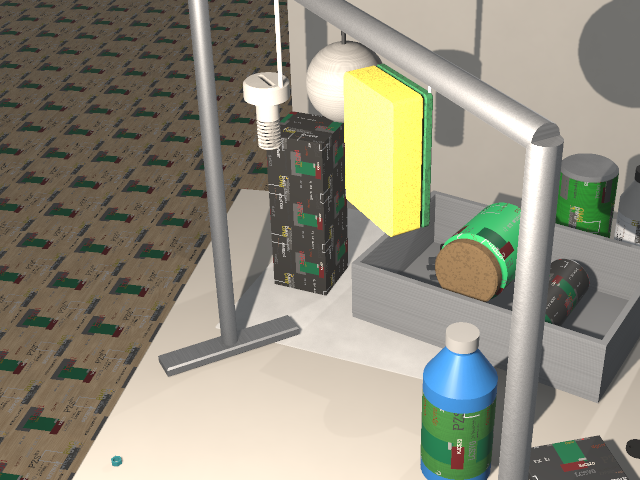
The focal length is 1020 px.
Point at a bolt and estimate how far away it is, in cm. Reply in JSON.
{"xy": [267, 105], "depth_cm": 82.1}
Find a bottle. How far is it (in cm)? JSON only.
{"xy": [458, 409], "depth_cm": 91.3}
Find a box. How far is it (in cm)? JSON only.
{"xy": [308, 203], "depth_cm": 118.6}
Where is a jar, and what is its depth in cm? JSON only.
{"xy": [481, 254], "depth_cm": 111.0}
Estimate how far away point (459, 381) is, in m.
0.907
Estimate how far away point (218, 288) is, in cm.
110.8
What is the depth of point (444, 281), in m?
1.152
